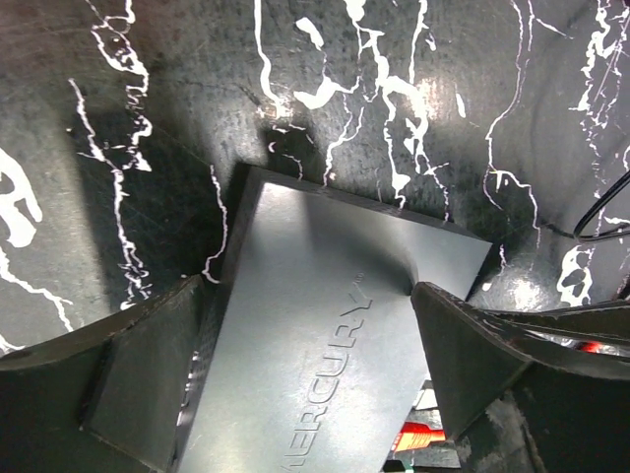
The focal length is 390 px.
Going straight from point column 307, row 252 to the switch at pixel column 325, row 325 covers 3 cm.
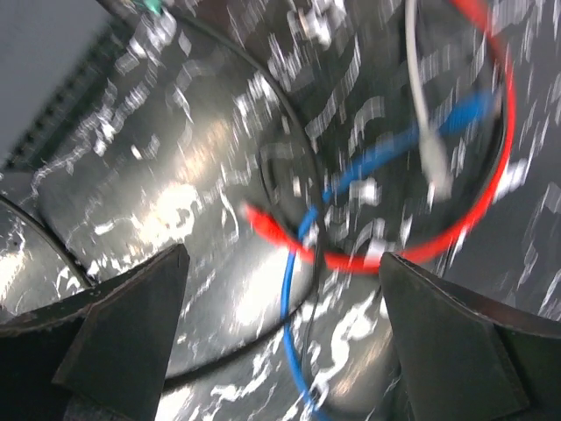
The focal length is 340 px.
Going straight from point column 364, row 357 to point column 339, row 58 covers 24 cm.
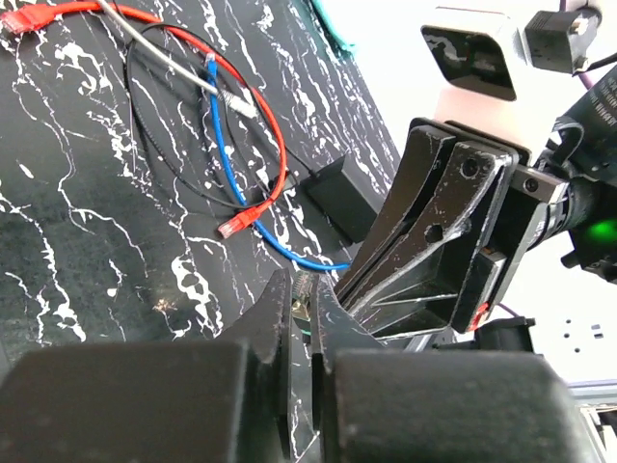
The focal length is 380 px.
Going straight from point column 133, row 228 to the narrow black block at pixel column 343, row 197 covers 25 cm.
